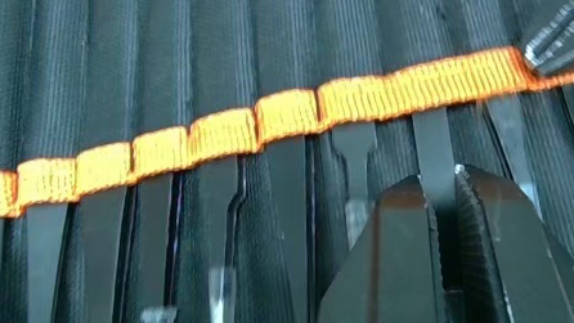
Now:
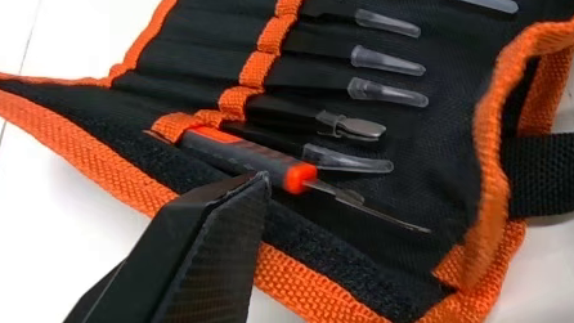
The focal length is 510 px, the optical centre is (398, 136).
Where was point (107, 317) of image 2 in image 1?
on the gripper
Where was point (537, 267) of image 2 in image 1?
out of view
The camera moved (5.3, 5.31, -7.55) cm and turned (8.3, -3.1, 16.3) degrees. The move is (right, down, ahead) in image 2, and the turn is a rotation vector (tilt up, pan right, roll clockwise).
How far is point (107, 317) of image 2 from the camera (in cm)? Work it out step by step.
Match in image 1: it moves with the camera, so can't triangulate
Estimated depth ≈ 5.7 cm
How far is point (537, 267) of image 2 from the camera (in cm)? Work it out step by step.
Match in image 1: out of view, so can't triangulate
Estimated depth ≈ 11.7 cm
